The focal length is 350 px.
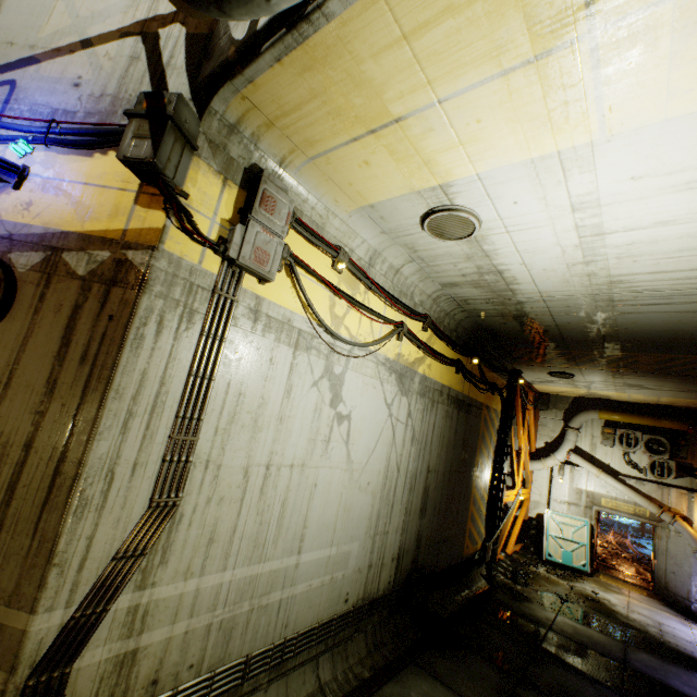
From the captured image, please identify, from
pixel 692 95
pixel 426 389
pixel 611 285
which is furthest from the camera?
pixel 426 389

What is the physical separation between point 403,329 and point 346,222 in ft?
7.65

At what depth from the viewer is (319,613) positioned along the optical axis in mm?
5461

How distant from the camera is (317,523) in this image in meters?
5.34

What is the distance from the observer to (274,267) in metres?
4.31

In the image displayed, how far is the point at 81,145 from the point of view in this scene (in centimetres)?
368

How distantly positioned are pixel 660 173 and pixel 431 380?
17.5 feet

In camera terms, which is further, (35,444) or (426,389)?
(426,389)

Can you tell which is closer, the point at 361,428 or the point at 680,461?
the point at 361,428

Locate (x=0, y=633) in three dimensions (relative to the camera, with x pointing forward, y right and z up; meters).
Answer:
(2.84, -2.83, -2.32)

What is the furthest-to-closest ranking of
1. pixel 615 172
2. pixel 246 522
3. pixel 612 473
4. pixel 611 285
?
1. pixel 612 473
2. pixel 611 285
3. pixel 246 522
4. pixel 615 172

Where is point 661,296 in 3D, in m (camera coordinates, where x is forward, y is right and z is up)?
(5.88, 5.28, 0.87)

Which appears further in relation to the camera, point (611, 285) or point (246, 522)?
point (611, 285)

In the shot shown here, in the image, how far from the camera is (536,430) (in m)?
16.7

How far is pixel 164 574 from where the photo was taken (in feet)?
11.9

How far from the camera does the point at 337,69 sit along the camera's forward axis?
3.17 m

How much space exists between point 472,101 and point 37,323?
4.62 m

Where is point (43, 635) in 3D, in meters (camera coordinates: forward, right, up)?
(2.89, -2.54, -2.38)

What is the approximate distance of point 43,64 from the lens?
4035mm

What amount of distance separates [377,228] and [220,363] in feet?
10.8

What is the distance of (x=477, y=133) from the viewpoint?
3.52 metres

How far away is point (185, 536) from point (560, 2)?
222 inches

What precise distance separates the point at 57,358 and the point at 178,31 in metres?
3.90
